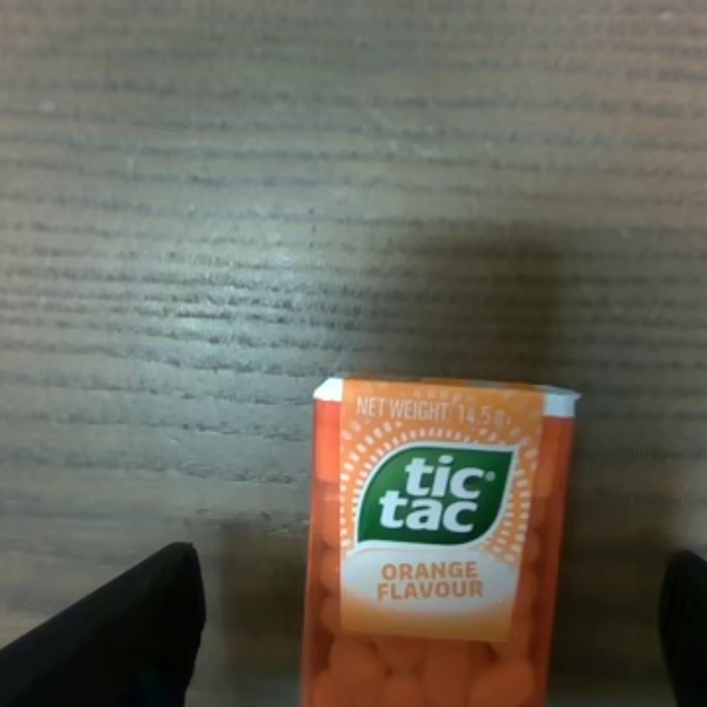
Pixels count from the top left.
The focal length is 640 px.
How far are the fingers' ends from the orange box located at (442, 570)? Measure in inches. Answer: Around 0.9 inches, I'd say.
